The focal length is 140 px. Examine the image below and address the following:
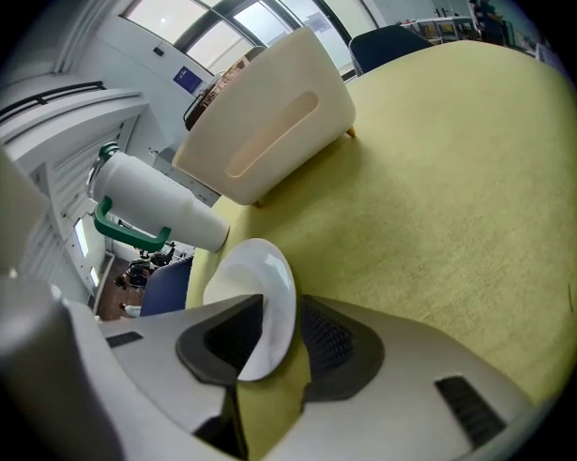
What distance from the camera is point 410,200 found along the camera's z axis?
8.9 cm

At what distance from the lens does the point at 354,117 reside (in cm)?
13.0

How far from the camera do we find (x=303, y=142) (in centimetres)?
14.1

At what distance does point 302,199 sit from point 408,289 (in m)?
0.132

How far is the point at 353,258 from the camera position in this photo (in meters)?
0.102

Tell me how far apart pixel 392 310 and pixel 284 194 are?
0.557 feet

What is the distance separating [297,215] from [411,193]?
0.359ft

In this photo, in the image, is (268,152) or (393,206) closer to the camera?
(393,206)

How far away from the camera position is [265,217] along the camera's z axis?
0.632 ft

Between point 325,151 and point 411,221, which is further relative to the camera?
point 325,151

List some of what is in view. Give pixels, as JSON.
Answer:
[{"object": "plate", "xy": [279, 290]}]

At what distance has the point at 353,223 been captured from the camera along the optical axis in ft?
0.371

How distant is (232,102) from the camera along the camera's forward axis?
9.3 cm

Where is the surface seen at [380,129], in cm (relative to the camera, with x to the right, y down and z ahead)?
(11.0, -12.0, 13.2)

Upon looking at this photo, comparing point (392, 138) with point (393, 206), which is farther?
point (392, 138)

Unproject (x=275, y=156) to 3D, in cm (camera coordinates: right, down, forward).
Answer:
(-1.4, -8.3, 14.6)

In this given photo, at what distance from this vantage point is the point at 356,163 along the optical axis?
0.136m

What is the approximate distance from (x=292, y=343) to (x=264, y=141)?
0.620 feet
